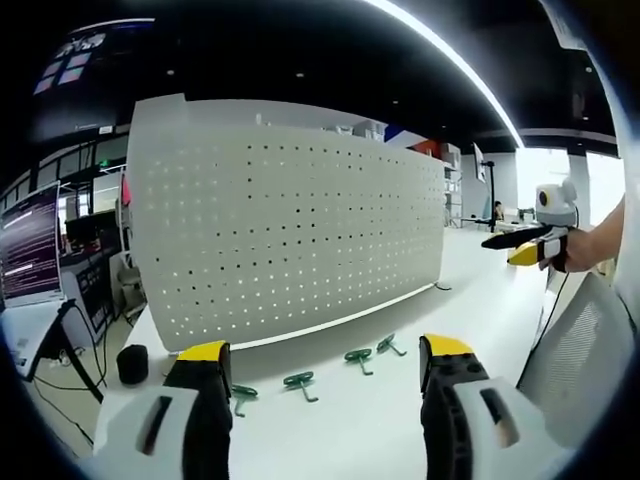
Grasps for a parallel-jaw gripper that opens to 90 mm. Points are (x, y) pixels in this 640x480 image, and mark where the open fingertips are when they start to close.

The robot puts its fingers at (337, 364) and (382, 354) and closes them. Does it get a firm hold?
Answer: No

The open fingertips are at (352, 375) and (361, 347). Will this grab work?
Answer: Yes

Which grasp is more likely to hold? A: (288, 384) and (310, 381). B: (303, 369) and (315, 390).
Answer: B

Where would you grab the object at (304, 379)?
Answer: [[271, 387], [326, 377]]

